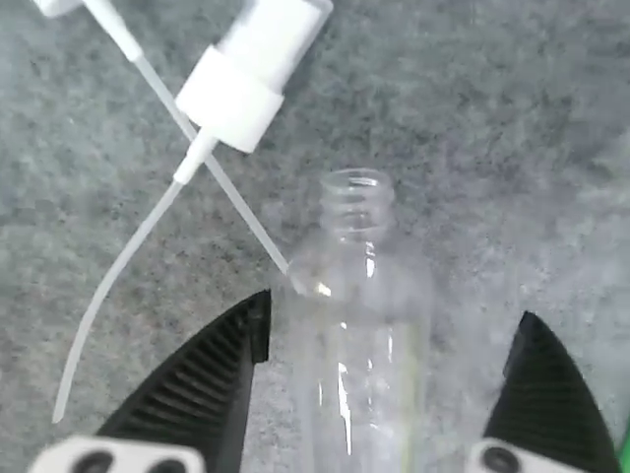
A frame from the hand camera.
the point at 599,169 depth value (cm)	14
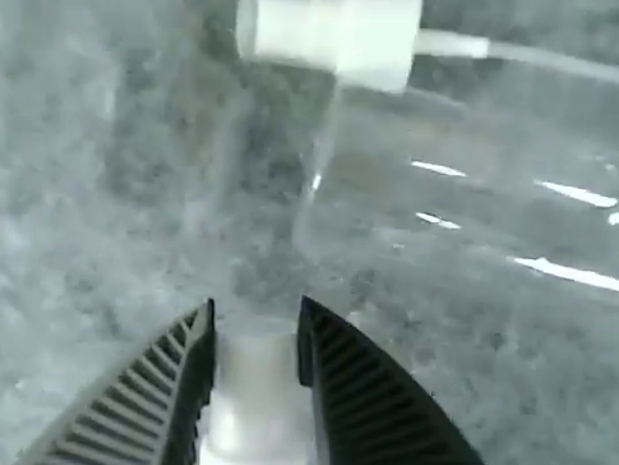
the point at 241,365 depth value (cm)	13
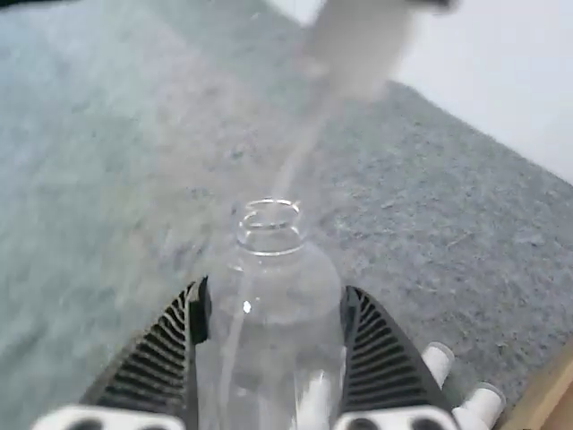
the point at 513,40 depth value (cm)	40
